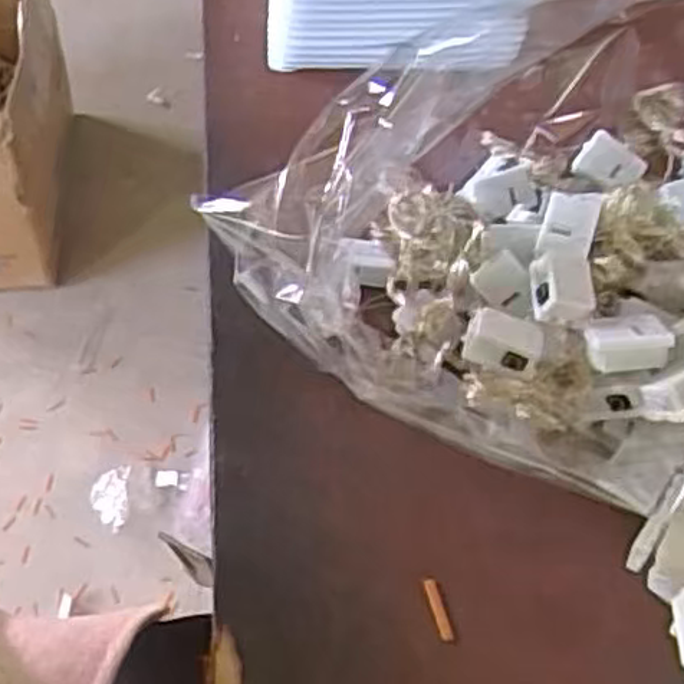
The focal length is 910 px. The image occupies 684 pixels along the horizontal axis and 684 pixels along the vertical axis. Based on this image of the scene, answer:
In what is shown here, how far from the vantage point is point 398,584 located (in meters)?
0.34

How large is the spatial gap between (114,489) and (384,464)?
0.80 m

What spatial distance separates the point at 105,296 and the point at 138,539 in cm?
36.9

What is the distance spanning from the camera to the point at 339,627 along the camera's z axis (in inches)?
13.01

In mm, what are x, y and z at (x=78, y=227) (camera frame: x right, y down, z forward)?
(-411, -178, 1364)

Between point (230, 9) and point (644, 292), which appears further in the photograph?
point (230, 9)

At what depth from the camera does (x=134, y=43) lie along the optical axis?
1572 millimetres

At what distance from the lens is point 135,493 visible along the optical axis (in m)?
1.10

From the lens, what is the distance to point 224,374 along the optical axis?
382 millimetres

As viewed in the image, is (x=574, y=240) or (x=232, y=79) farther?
(x=232, y=79)

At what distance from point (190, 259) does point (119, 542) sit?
447 millimetres

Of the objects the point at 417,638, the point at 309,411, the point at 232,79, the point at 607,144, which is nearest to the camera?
the point at 417,638

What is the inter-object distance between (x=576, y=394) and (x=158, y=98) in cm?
128.8

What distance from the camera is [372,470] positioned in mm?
366

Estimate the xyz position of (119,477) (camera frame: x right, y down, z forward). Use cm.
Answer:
(-27.8, 16.8, 110.6)

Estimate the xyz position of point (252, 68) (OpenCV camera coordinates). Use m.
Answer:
(-0.050, -0.149, 0.489)

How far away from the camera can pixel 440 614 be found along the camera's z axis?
0.34 m

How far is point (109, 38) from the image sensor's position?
1609 millimetres

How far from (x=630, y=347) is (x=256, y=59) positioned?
26.4 centimetres

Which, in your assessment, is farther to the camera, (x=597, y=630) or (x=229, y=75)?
(x=229, y=75)

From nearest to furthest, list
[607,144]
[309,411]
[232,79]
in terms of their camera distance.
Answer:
[309,411]
[607,144]
[232,79]

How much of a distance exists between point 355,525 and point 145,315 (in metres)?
0.95

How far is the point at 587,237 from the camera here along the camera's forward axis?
362 millimetres
